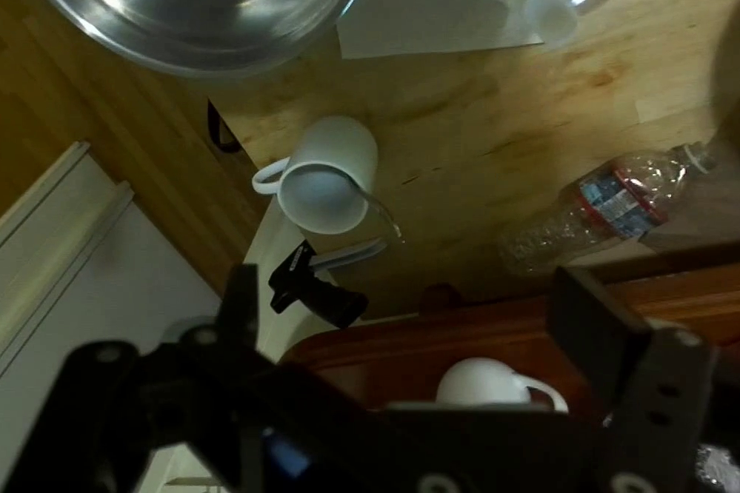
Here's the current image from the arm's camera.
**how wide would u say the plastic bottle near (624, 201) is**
7.1 centimetres, roughly.

